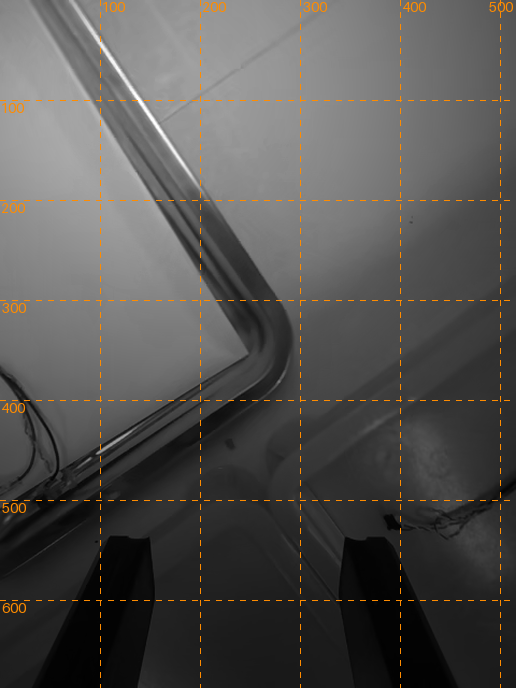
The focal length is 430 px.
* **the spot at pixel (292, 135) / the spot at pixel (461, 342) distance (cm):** 16.2
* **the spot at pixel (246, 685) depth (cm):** 30.0
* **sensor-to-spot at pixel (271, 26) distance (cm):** 25.9
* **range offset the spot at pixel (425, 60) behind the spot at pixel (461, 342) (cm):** 5.2
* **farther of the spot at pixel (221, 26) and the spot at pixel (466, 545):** spot at pixel (466, 545)
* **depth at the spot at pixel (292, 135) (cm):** 26.7
